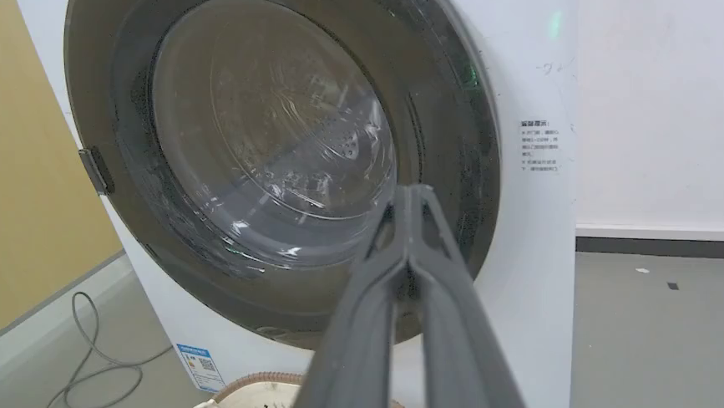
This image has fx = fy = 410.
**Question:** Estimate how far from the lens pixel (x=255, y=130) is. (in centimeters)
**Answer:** About 50.0 centimeters.

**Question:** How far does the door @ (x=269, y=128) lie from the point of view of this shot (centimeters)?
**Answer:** About 49.2 centimeters.

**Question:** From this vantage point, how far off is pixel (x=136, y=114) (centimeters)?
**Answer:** About 48.8 centimeters.

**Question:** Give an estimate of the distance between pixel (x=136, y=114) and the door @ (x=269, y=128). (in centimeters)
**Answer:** About 15.2 centimeters.

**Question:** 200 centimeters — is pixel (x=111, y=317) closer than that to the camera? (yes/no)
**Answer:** Yes.

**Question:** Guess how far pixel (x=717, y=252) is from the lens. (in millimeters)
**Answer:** About 779 millimeters.

